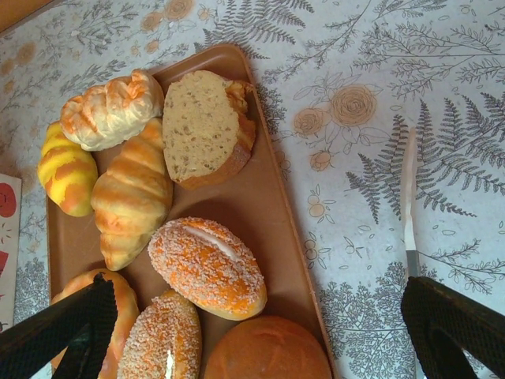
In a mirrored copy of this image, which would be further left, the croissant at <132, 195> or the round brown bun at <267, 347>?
the round brown bun
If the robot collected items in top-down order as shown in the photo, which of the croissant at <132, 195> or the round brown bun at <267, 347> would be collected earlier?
the croissant
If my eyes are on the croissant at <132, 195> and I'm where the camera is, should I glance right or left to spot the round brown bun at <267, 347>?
right
